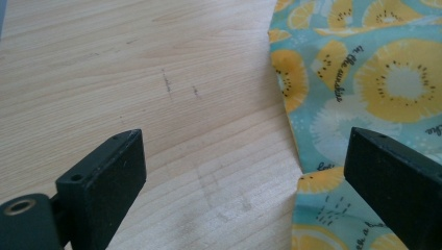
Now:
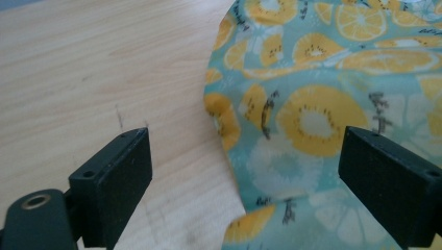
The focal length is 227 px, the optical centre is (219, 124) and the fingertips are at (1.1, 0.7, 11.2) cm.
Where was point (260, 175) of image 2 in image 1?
[324, 139]
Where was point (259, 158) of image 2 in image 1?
[324, 122]
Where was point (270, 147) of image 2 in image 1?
[340, 110]
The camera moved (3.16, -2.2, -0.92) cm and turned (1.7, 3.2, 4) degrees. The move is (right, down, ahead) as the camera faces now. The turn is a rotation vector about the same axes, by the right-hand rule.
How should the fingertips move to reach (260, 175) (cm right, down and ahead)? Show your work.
Match in image 1: (324, 139)
Lens distortion: small
With the camera's turn undone = (324, 139) rotated by (-1.7, -3.2, -4) degrees = (310, 139)
Shift in x = 310 - 260 = 50 px
Pixels from centre = 310 - 219 = 91 px
Depth = (focal length * move right - pixels from centre * move ahead) / shift = (227 * 3.16 - 91 * (-0.92)) / 50 = (717.32 - (-83.72)) / 50 = 801.04 / 50 = 16.0 cm
Right of the camera = (x - centre x) * depth / focal length = (260 - 219) * 16.0 / 227 = 2.9 cm
Down from the camera = (y - centre y) * depth / focal length = (175 - 124) * 16.0 / 227 = 3.6 cm
From the fingertips = (right, down, depth) - fingertips = (2.9, 3.6, 16.0) - (1.1, 0.7, 11.2) = (1.8, 2.9, 4.8) cm
Between the fingers? no
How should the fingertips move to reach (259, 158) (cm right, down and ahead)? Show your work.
Match in image 1: (324, 122)
Lens distortion: small
With the camera's turn undone = (324, 122) rotated by (-1.7, -3.2, -4) degrees = (309, 122)
Shift in x = 309 - 259 = 50 px
Pixels from centre = 309 - 219 = 90 px
Depth = (focal length * move right - pixels from centre * move ahead) / shift = (227 * 3.16 - 90 * (-0.92)) / 50 = (717.32 - (-82.8)) / 50 = 800.12 / 50 = 16.0 cm
Right of the camera = (x - centre x) * depth / focal length = (259 - 219) * 16.0 / 227 = 2.8 cm
Down from the camera = (y - centre y) * depth / focal length = (158 - 124) * 16.0 / 227 = 2.4 cm
From the fingertips = (right, down, depth) - fingertips = (2.8, 2.4, 16.0) - (1.1, 0.7, 11.2) = (1.7, 1.7, 4.8) cm
Between the fingers? no
